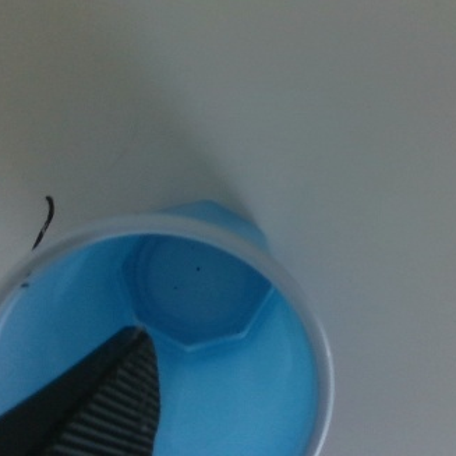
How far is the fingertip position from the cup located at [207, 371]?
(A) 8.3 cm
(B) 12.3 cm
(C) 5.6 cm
A

